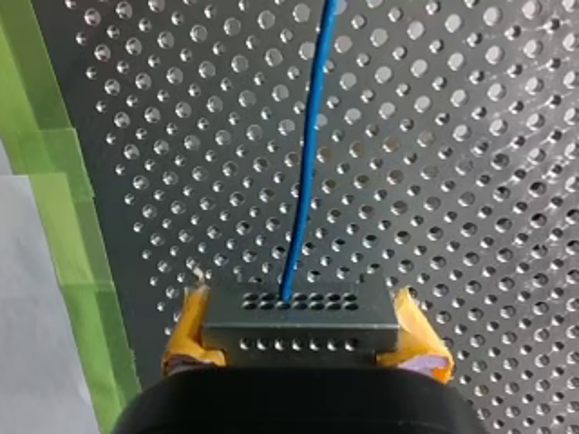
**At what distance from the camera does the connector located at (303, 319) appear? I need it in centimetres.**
It's 11.4 cm away.

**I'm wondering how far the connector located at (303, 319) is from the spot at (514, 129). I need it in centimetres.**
Roughly 24.5 cm in a straight line.

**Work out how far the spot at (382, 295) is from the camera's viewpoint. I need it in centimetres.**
Its depth is about 12.1 cm.

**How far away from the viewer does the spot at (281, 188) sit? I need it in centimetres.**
The camera is 34.1 cm from the spot at (281, 188).

